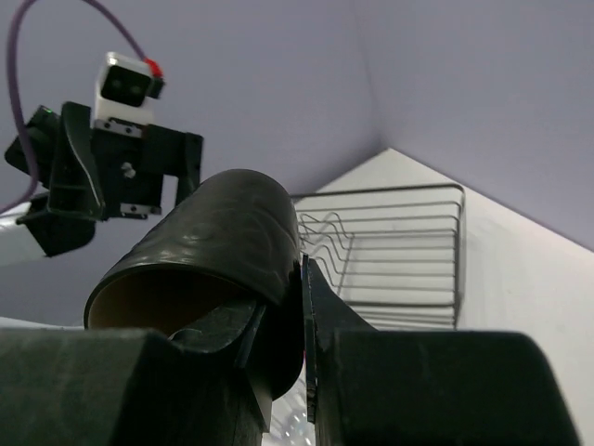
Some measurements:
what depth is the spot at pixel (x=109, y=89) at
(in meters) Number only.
0.353
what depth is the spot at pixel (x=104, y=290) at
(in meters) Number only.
0.108
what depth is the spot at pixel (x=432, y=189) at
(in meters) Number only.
0.761
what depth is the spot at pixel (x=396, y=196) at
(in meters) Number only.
0.817
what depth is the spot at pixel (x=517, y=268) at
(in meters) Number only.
0.592
